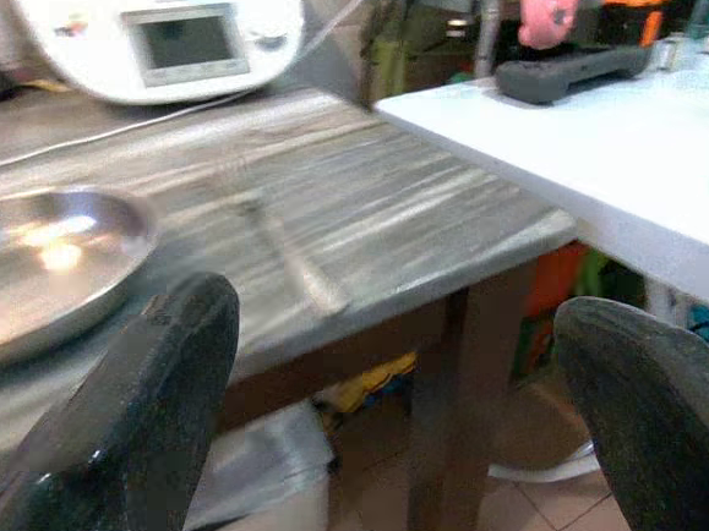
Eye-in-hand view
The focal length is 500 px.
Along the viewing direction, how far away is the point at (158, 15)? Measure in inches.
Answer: 21.0
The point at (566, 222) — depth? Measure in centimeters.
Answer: 32.2
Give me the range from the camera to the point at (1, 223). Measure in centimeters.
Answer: 29.8
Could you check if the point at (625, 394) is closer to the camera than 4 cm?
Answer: no
